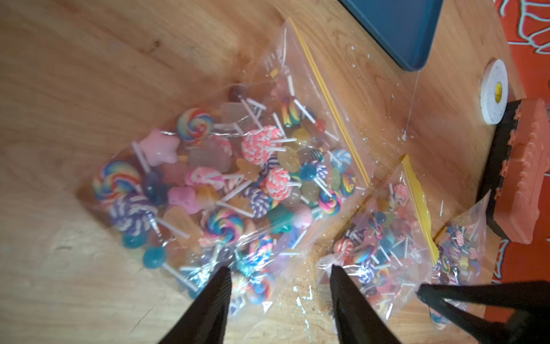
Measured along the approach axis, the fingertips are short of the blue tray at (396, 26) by 23 centimetres.
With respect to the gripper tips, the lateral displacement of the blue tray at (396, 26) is 15 centimetres to the right.
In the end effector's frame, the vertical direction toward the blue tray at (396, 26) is up.
